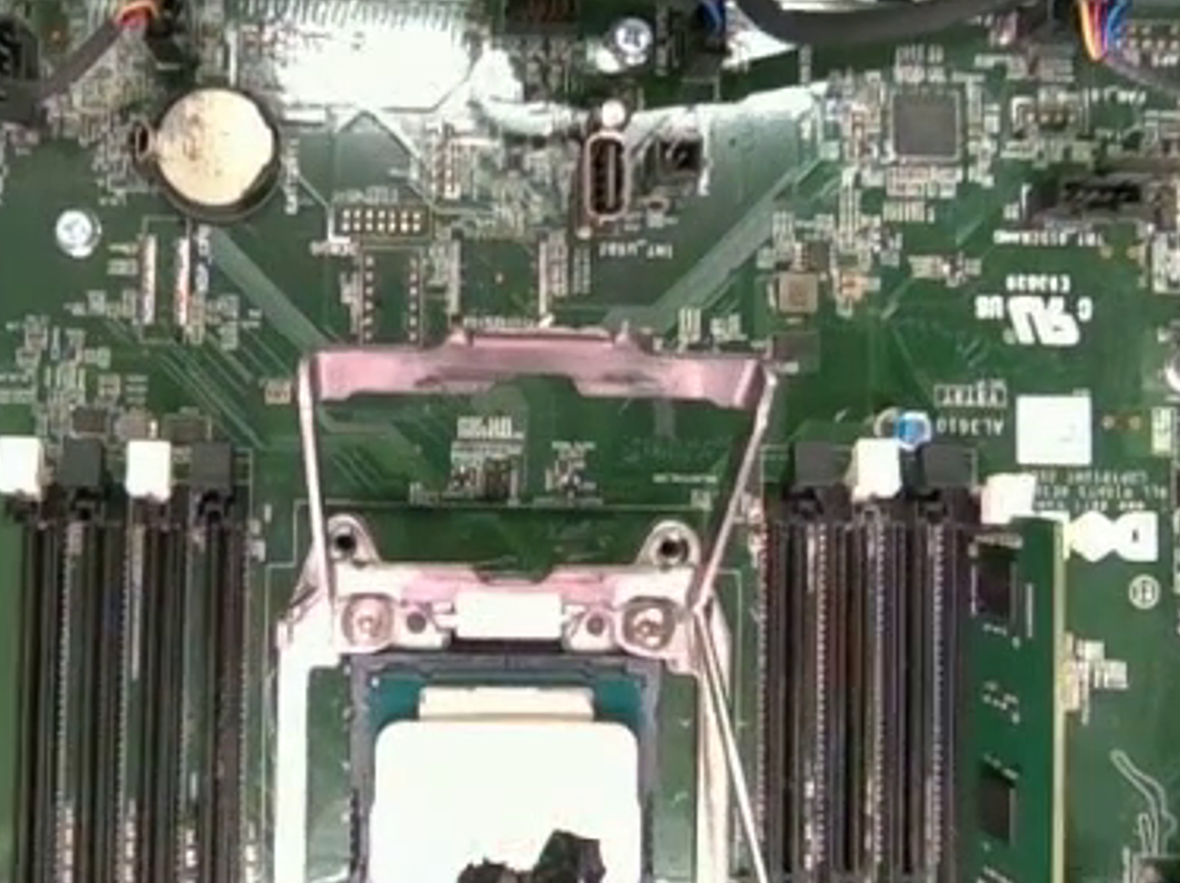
More than 1.4 inches wide: is that true of the coin cell battery at pixel (206, 149)?
a. Yes
b. No
-> b.
Compute the norm of the vector from the cpu at pixel (452, 793) to the motherboard at pixel (957, 260).
a. 5.0 inches
b. 9.1 inches
-> a.
Along the viewing direction, how far away is the coin cell battery at pixel (206, 149)?
a. 5.3 inches
b. 3.4 inches
c. 8.3 inches
d. 2.1 inches
-> c.
Depth reading at the motherboard at pixel (957, 260)?
a. 8.6 inches
b. 41.0 inches
c. 89.7 inches
d. 18.8 inches
-> a.
